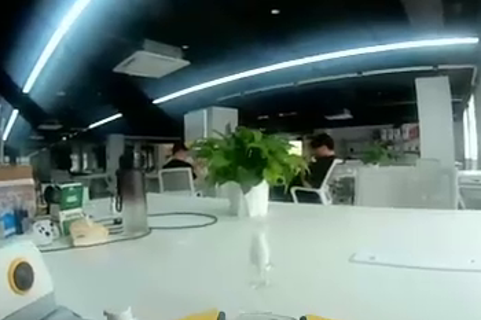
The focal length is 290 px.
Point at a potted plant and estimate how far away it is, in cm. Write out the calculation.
Location: (248, 160)
Opposite edges: (223, 185), (276, 136)
Apparent span = √((276 - 223)² + (185 - 136)²) = 72 px
Real span ≈ 24.3 cm
Depth = focal length · real span / apparent span = 290 · 24.3 / 72 = 97.9 cm
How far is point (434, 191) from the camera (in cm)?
103.9
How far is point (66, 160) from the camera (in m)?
4.629
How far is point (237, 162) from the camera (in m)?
0.921
